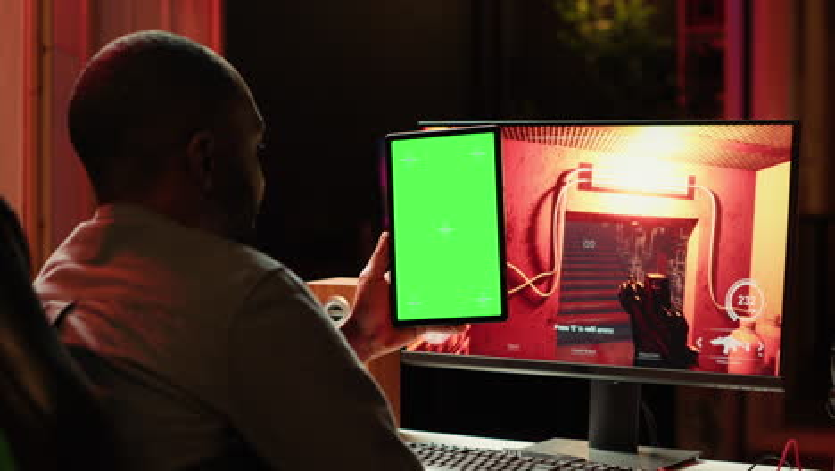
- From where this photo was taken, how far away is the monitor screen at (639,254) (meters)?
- 2.24 metres
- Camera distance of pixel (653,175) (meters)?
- 2.24 metres
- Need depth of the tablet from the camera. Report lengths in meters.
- 2.25 metres
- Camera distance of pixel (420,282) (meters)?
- 2.25 metres
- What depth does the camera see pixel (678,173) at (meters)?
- 2.22 metres
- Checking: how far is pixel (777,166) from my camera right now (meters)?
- 2.18 metres
